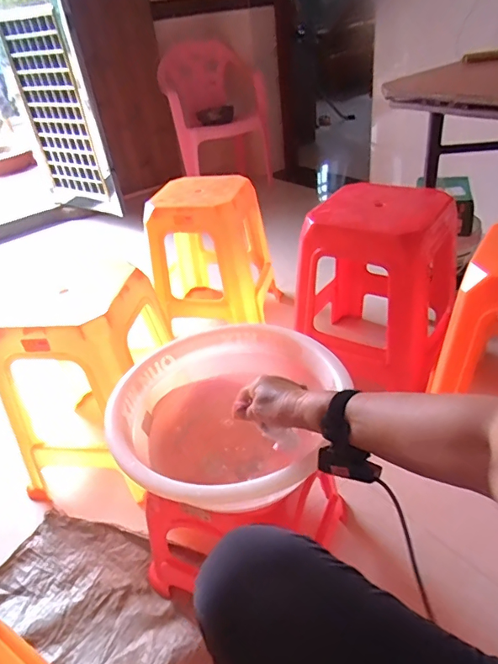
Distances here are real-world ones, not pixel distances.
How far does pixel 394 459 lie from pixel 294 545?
0.440 feet

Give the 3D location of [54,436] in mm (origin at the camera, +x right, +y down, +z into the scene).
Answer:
(-554, 298, 1355)

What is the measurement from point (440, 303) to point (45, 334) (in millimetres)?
1119

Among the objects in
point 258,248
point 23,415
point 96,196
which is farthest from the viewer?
point 96,196

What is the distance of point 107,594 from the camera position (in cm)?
93.8

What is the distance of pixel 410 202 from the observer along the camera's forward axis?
122.1cm

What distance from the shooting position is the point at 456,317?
1.026 m

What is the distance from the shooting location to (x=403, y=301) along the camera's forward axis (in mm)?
1120

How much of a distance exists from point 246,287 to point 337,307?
0.333 m

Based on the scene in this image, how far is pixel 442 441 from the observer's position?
17.17 inches

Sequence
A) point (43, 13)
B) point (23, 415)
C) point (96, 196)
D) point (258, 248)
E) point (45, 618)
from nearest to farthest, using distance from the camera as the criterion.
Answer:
point (45, 618) < point (23, 415) < point (258, 248) < point (43, 13) < point (96, 196)

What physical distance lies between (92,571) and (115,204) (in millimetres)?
1887

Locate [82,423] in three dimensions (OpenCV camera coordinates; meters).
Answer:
(-0.490, 0.269, 1.404)

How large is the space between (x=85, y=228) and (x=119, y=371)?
5.856 feet

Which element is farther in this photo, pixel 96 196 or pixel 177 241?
pixel 96 196

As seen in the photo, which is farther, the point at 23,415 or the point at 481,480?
the point at 23,415

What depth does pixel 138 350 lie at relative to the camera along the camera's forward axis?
1.275 metres

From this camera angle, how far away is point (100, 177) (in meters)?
2.439

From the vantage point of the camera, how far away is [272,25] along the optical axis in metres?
2.447

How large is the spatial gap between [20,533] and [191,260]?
3.411 feet

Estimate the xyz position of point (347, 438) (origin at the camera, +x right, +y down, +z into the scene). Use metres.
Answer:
(0.110, 0.118, 0.530)

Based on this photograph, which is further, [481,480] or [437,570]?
[437,570]

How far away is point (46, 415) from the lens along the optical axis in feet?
4.440
